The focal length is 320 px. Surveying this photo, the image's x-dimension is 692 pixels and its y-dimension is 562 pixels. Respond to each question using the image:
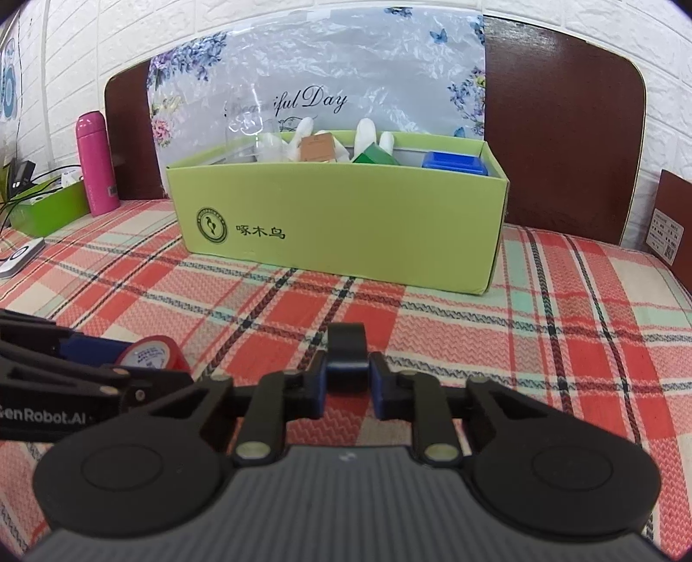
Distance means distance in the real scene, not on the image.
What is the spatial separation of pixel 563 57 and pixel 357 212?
0.990ft

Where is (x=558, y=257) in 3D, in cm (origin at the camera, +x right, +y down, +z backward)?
(20.2, -2.1, -25.8)

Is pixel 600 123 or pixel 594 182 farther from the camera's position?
pixel 594 182

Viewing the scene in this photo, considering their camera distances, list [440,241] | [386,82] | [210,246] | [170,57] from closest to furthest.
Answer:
[440,241], [210,246], [386,82], [170,57]

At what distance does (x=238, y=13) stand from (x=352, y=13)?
17.5 centimetres

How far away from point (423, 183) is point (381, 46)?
0.717ft

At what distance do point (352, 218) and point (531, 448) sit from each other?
0.607 feet

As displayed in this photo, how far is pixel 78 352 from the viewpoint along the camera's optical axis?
130 mm

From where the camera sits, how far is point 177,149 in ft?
1.379

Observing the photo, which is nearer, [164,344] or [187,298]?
[164,344]

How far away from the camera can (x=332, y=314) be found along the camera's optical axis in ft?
0.696

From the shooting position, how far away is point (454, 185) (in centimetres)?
18.1

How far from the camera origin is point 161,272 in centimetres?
26.1

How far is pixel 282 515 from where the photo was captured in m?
0.039

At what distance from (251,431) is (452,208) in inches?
6.77

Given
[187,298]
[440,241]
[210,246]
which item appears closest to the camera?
[440,241]

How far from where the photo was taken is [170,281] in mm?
249

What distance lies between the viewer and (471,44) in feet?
0.833

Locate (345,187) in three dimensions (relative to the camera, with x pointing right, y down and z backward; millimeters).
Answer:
(-1, -60, -204)

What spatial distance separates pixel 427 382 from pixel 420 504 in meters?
0.051

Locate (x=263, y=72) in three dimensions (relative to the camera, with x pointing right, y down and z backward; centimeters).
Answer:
(-10.3, -25.7, -33.0)

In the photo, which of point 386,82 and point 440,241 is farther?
point 386,82

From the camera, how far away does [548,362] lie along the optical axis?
0.548 feet
